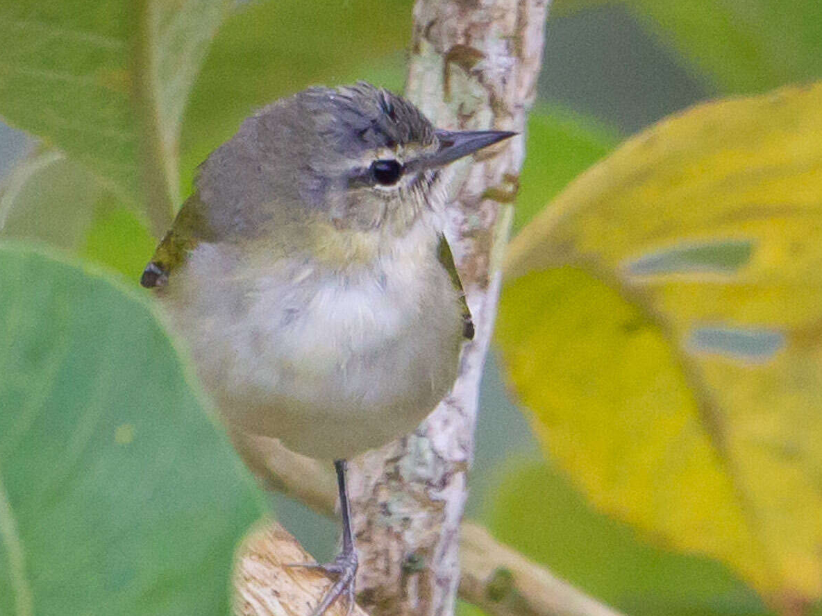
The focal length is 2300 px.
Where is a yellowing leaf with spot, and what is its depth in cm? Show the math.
Pixel: (719, 325)
Edges: (686, 550), (752, 100)
Apparent span = √((752 − 686)² + (550 − 100)²) = 455 px
Actual span ≈ 6.5 cm
Distance = focal length × actual span ÷ apparent span = 2300 × 6.5 ÷ 455 = 32.9 cm
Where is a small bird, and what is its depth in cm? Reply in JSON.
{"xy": [323, 278], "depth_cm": 31.9}
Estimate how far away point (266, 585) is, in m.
0.244
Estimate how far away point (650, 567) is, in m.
0.394
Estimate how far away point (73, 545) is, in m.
0.193
